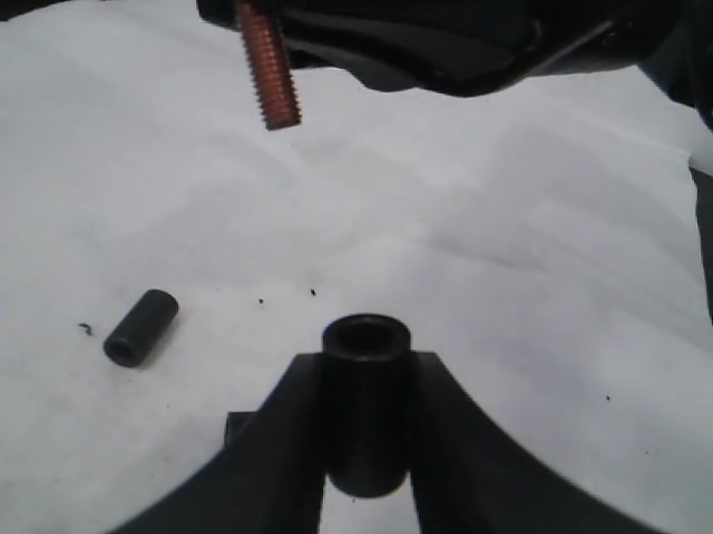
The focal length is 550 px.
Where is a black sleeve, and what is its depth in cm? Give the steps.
Location: (367, 415)
Edge pixels: (367, 314), (367, 497)
Apparent size = 497 − 314 = 183 px
True size ≈ 3.7 cm
Distance from the camera = focal length × true size / apparent size = 550 × 3.7 / 183 = 11.1 cm
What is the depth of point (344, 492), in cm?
11.2
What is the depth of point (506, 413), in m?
0.27
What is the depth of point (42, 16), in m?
0.47
